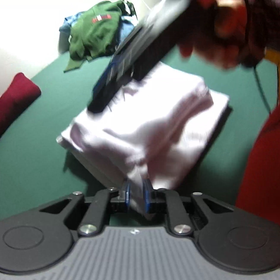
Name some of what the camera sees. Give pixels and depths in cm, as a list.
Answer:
- green garment (93, 36): 44.2 cm
- green table covering (30, 155): 28.6 cm

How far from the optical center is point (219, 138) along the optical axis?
234mm

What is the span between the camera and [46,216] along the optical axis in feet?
0.194

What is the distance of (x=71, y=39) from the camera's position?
486 mm

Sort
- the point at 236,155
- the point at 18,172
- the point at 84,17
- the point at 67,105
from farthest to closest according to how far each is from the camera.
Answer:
1. the point at 84,17
2. the point at 67,105
3. the point at 18,172
4. the point at 236,155

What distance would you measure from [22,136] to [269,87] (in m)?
0.629

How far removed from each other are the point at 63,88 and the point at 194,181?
40.9 centimetres

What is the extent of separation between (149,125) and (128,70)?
102 millimetres

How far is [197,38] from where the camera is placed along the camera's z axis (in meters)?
0.113

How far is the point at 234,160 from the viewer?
0.208 meters

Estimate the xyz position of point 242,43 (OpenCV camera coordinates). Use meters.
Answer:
(0.100, -0.093, 0.111)

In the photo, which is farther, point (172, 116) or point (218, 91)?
point (218, 91)

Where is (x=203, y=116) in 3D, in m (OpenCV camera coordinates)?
(0.103, -0.038, 0.243)

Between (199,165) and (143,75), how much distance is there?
0.161 m

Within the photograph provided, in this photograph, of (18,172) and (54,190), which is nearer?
(54,190)

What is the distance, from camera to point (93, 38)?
0.443m

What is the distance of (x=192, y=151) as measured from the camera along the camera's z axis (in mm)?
219

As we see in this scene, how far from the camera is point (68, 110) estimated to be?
0.343 meters
